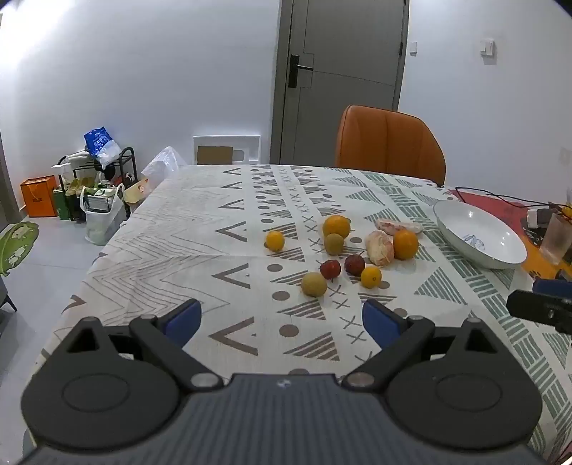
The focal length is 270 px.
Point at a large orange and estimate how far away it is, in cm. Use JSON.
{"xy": [336, 223], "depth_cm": 35.9}
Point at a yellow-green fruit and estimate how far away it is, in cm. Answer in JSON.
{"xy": [314, 284], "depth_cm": 27.8}
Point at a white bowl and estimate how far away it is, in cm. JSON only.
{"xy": [469, 228], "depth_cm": 43.9}
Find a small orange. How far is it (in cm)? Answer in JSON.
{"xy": [406, 243], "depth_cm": 33.5}
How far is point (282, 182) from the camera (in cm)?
53.8
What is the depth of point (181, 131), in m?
1.640
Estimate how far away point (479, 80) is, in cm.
83.5
